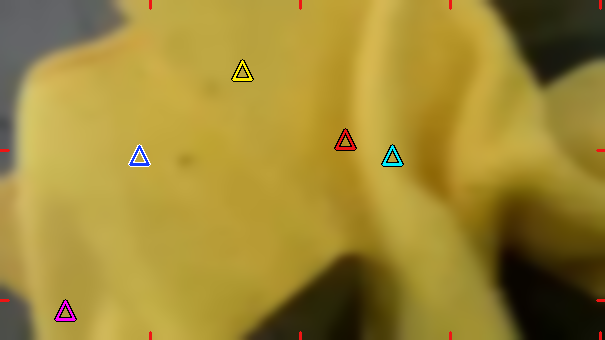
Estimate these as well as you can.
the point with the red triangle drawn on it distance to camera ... 0.101 metres.
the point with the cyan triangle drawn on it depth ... 0.088 metres.
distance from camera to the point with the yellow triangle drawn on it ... 0.112 metres.
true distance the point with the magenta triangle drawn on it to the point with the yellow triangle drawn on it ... 0.065 metres.
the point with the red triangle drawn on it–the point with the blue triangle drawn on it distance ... 0.048 metres.
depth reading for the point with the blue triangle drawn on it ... 0.122 metres.
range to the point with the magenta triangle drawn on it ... 0.124 metres.
